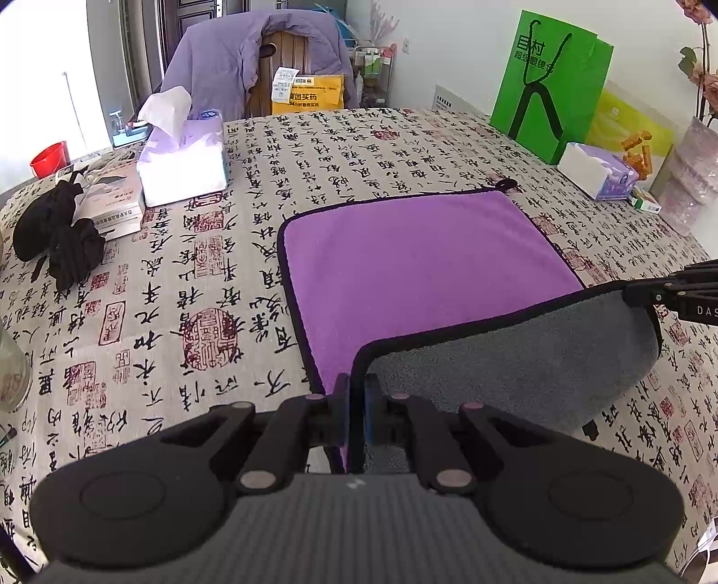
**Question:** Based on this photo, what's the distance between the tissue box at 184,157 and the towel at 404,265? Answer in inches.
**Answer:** 10.1in

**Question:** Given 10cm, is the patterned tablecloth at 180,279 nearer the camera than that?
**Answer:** no

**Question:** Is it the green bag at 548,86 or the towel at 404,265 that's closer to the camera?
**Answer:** the towel

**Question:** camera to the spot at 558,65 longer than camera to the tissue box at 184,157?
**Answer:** yes

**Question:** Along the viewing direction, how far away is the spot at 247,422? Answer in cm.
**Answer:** 8.1cm

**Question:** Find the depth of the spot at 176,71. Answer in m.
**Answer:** 0.657m

